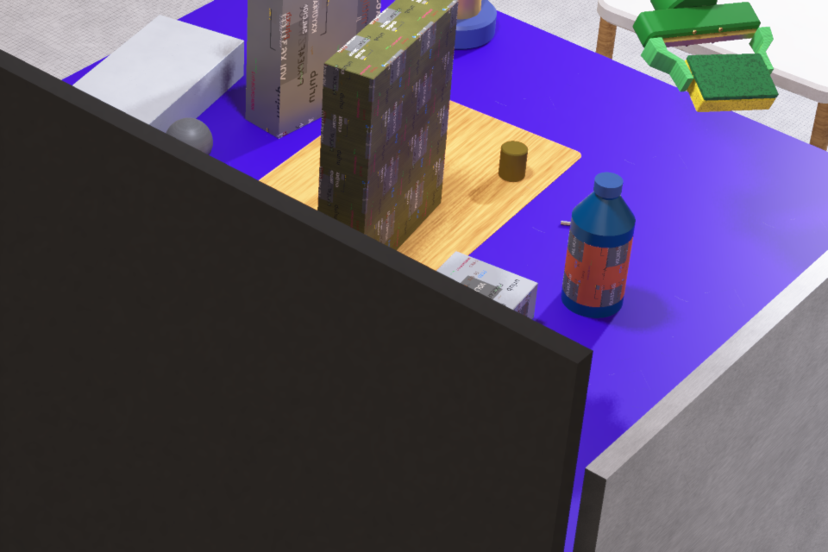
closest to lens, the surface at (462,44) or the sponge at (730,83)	The sponge at (730,83).
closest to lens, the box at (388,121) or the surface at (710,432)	The surface at (710,432).
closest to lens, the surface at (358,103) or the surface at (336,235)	The surface at (336,235).
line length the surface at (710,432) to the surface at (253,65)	0.92 meters.
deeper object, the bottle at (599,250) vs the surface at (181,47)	The surface at (181,47).
